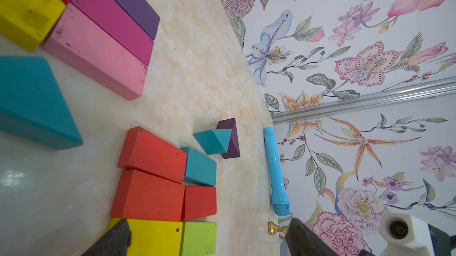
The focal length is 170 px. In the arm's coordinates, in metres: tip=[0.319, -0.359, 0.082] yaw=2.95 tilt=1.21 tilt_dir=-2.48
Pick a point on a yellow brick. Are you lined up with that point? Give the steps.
Yellow brick: at (154, 245)
Spot straight below the gripper: (140, 221)
Error right in the image ≈ 0.016 m
Error up in the image ≈ -0.017 m
Image right, in the arm's axes = (cos(yaw), sin(yaw)) = (cos(2.95), sin(2.95)) = (-0.982, 0.190)
Image up, in the arm's axes = (-sin(yaw), cos(yaw)) = (-0.190, -0.982)
Move = error right × image right + error up × image up = 0.016 × (-0.982, 0.190) + (-0.017) × (-0.190, -0.982) = (-0.012, 0.020) m
Target = tip + move = (0.319, -0.359) + (-0.012, 0.020) = (0.307, -0.339) m
Length of the move = √((-0.012)² + 0.020²) = 0.023 m
Lined up (within 0.02 m)? 0.023 ≥ 0.02, so no
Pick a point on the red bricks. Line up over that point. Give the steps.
Red bricks: at (149, 192)
Spot straight below the gripper: (140, 221)
Error right in the image ≈ 0.007 m
Error up in the image ≈ 0.019 m
Image right, in the arm's axes = (cos(yaw), sin(yaw)) = (cos(2.95), sin(2.95)) = (-0.982, 0.190)
Image up, in the arm's axes = (-sin(yaw), cos(yaw)) = (-0.190, -0.982)
Move = error right × image right + error up × image up = 0.007 × (-0.982, 0.190) + 0.019 × (-0.190, -0.982) = (-0.010, -0.017) m
Target = tip + move = (0.319, -0.359) + (-0.010, -0.017) = (0.309, -0.376) m
Length of the move = √((-0.010)² + (-0.017)²) = 0.01972 m
Lined up to begin with (within 0.02 m)? 0.01972 < 0.02, so yes
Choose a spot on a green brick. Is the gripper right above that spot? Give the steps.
Green brick: at (198, 240)
Spot straight below the gripper: (140, 221)
Error right in the image ≈ 0.072 m
Error up in the image ≈ -0.025 m
Image right, in the arm's axes = (cos(yaw), sin(yaw)) = (cos(2.95), sin(2.95)) = (-0.982, 0.190)
Image up, in the arm's axes = (-sin(yaw), cos(yaw)) = (-0.190, -0.982)
Move = error right × image right + error up × image up = 0.072 × (-0.982, 0.190) + (-0.025) × (-0.190, -0.982) = (-0.066, 0.038) m
Target = tip + move = (0.319, -0.359) + (-0.066, 0.038) = (0.253, -0.321) m
Length of the move = √((-0.066)² + 0.038²) = 0.076 m
Lined up (within 0.02 m)? 0.076 ≥ 0.02, so no
